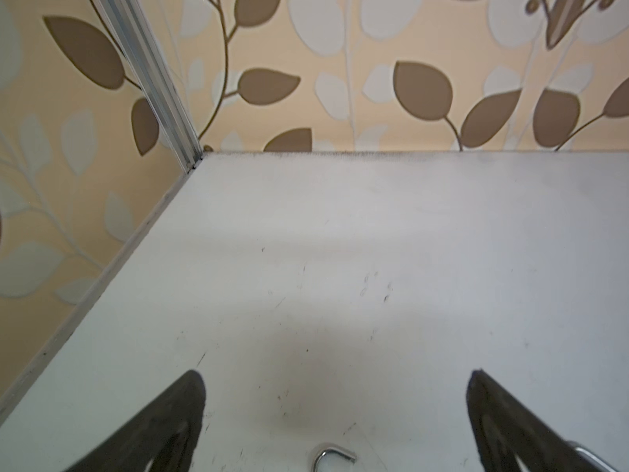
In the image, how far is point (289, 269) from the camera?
307 mm

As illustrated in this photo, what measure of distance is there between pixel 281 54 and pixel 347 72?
0.10 meters

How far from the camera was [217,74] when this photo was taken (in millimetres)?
448

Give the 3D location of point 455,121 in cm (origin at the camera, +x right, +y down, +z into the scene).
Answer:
(24.1, -18.2, 42.7)

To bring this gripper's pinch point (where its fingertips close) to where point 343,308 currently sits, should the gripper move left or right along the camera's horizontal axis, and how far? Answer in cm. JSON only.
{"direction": "right", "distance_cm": 2.2}

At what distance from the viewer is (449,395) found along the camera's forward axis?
203 millimetres

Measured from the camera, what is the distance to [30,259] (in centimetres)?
31.8

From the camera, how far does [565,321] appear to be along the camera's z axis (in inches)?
8.89

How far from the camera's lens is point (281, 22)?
383 mm

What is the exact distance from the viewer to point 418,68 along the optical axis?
38.7 centimetres

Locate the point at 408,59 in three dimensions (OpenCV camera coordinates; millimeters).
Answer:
(142, -247, 382)

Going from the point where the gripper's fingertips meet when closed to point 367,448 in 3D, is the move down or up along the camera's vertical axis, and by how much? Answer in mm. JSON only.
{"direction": "down", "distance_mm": 94}

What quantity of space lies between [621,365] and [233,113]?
0.58 m

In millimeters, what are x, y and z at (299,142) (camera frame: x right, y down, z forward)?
(-26, -166, 503)

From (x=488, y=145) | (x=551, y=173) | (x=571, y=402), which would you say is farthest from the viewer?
(x=488, y=145)

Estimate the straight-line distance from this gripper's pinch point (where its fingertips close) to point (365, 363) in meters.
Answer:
0.15

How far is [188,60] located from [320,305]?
0.43 meters

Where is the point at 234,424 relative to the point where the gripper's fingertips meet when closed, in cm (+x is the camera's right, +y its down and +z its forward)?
(-6.9, 8.8, 11.9)

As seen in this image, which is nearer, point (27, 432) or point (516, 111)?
point (27, 432)

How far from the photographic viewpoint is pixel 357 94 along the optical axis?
0.43 metres

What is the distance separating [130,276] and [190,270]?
7.1 cm

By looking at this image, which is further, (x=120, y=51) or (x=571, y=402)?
(x=120, y=51)

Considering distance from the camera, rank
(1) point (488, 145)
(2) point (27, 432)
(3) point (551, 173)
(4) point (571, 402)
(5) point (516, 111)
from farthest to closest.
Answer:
(1) point (488, 145) > (5) point (516, 111) > (3) point (551, 173) > (2) point (27, 432) > (4) point (571, 402)

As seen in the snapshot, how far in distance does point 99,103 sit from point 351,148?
38.0 centimetres

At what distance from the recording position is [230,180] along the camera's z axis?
0.45 m

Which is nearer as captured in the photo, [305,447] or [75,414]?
[305,447]

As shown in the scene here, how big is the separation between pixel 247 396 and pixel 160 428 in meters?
0.17
